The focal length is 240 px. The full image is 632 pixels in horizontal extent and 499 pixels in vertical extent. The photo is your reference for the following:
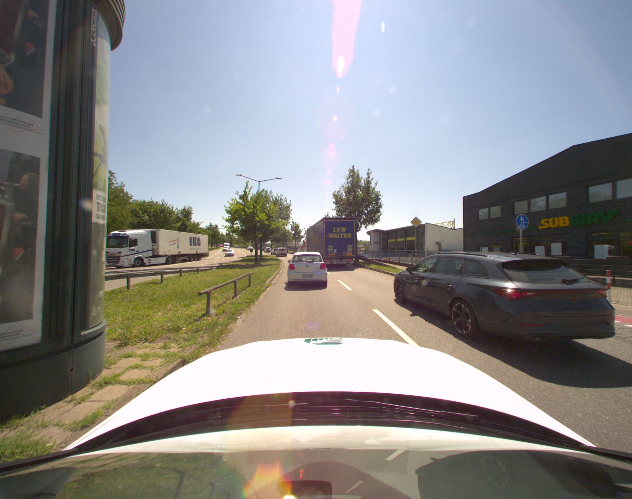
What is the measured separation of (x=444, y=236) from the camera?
36850mm

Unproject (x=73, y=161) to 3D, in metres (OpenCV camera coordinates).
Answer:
(-2.39, -0.83, 2.29)

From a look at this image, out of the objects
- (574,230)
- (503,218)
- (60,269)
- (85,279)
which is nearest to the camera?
(60,269)

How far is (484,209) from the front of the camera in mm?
21961

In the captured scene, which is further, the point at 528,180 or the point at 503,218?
the point at 503,218

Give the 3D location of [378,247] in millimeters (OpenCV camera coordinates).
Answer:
(12094, -167, 49620)

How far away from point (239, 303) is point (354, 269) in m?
12.3

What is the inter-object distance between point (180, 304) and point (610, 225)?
72.2ft

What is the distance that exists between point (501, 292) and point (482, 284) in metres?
0.32

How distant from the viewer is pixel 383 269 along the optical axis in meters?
15.1

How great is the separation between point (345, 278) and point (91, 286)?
35.2 ft

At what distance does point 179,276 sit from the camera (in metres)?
12.8

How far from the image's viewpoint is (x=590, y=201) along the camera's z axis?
48.1 ft

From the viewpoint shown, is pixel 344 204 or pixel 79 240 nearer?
pixel 79 240

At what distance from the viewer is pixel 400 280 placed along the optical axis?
6.59 metres

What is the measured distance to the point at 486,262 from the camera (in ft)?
12.6

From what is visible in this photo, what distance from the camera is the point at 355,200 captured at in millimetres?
22181

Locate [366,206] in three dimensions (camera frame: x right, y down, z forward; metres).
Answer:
(4.53, -4.07, 23.34)

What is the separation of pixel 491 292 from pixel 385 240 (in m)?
46.5

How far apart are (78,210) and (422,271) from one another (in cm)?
591

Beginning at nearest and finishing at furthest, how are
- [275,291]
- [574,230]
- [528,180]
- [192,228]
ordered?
[275,291] → [574,230] → [528,180] → [192,228]

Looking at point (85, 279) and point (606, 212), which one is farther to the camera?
point (606, 212)

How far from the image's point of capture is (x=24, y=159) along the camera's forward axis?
2.05m
